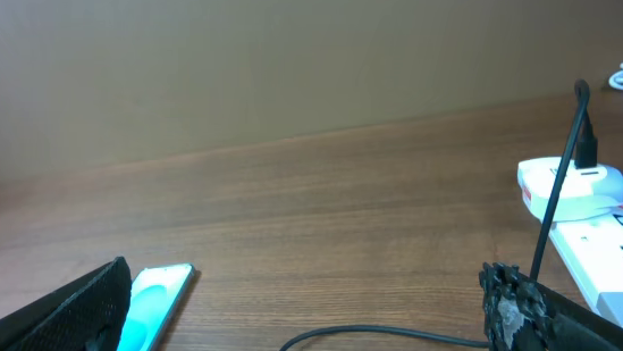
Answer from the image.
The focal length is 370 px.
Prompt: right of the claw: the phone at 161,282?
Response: no

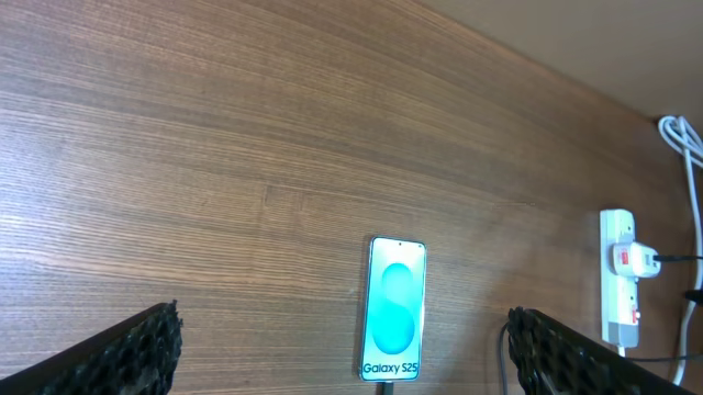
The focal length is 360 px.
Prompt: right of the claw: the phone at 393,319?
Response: yes

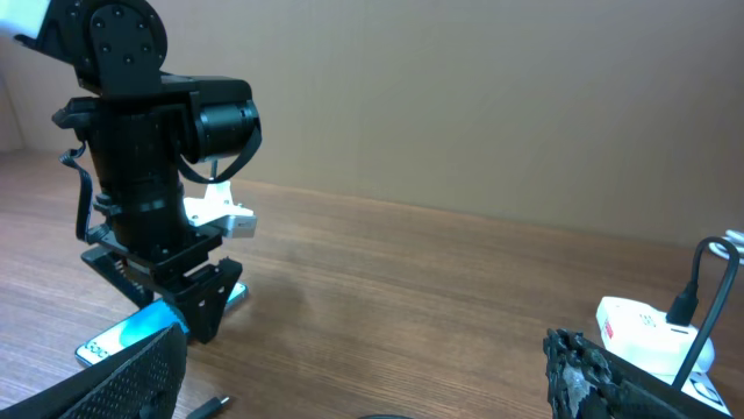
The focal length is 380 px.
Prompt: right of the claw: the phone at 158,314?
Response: no

